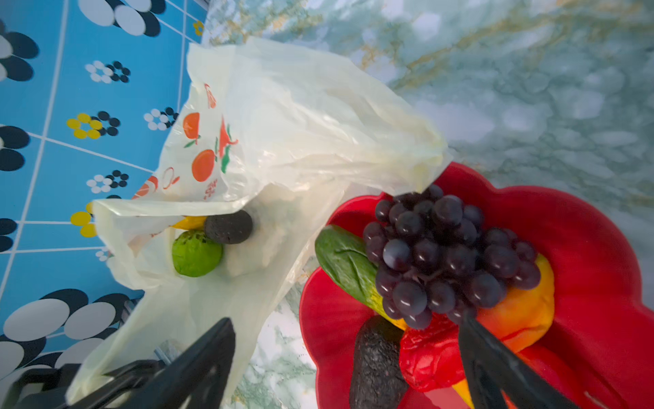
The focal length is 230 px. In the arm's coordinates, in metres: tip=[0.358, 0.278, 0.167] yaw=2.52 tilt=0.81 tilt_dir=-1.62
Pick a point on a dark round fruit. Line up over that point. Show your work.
Dark round fruit: pixel (500, 257)
Spot straight below the gripper: (386, 300)
Error right in the image ~ 0.062 m
Error up in the image ~ 0.025 m
Image right, in the arm's axes = (cos(yaw), sin(yaw)) = (cos(2.52), sin(2.52)) = (-0.813, 0.582)
Image up, in the arm's axes = (-sin(yaw), cos(yaw)) = (-0.582, -0.813)
Move = error right * image right + error up * image up = 0.062 * (-0.813, 0.582) + 0.025 * (-0.582, -0.813) = (-0.065, 0.016) m
New position = tip + move = (0.358, 0.278) + (-0.065, 0.016) = (0.293, 0.294) m
Distance to move = sqrt((-0.065)**2 + 0.016**2) = 0.067 m
Already lined up (within 0.02 m)? 0.067 >= 0.02, so no
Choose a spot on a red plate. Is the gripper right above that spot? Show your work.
Red plate: pixel (600, 334)
Spot straight below the gripper: (386, 300)
Error right in the image ~ 0.111 m
Error up in the image ~ -0.018 m
Image right, in the arm's axes = (cos(yaw), sin(yaw)) = (cos(2.52), sin(2.52)) = (-0.813, 0.582)
Image up, in the arm's axes = (-sin(yaw), cos(yaw)) = (-0.582, -0.813)
Move = error right * image right + error up * image up = 0.111 * (-0.813, 0.582) + (-0.018) * (-0.582, -0.813) = (-0.080, 0.079) m
New position = tip + move = (0.358, 0.278) + (-0.080, 0.079) = (0.278, 0.357) m
Distance to move = sqrt((-0.080)**2 + 0.079**2) = 0.112 m
Lined up (within 0.02 m)? 0.112 >= 0.02, so no
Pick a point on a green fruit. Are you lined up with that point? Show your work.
Green fruit: pixel (196, 252)
Spot straight below the gripper: (386, 300)
Error right in the image ~ -0.313 m
Error up in the image ~ 0.023 m
Image right, in the arm's axes = (cos(yaw), sin(yaw)) = (cos(2.52), sin(2.52)) = (-0.813, 0.582)
Image up, in the arm's axes = (-sin(yaw), cos(yaw)) = (-0.582, -0.813)
Move = error right * image right + error up * image up = -0.313 * (-0.813, 0.582) + 0.023 * (-0.582, -0.813) = (0.241, -0.201) m
New position = tip + move = (0.358, 0.278) + (0.241, -0.201) = (0.599, 0.077) m
Distance to move = sqrt(0.241**2 + (-0.201)**2) = 0.314 m
Lined up (within 0.02 m)? 0.314 >= 0.02, so no
